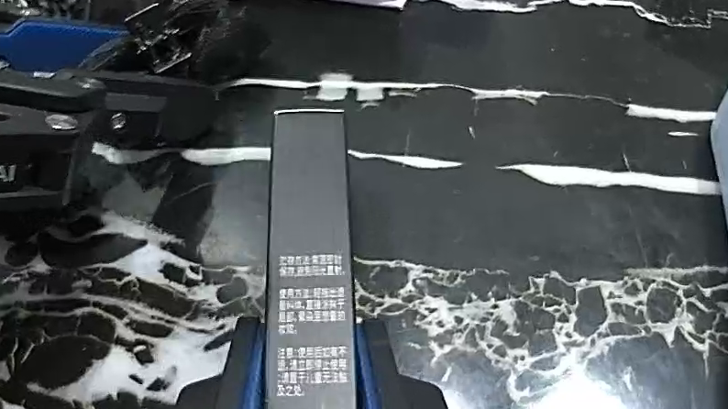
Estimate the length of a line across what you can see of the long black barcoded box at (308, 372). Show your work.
Physical span ≈ 1.7 cm
Endpoints: (266, 372), (355, 373)
Span in pixels = √((355 - 266)² + (373 - 372)²) = 89 px
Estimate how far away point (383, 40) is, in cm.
19.4
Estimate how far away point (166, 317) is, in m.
0.143
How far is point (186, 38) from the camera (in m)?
0.174
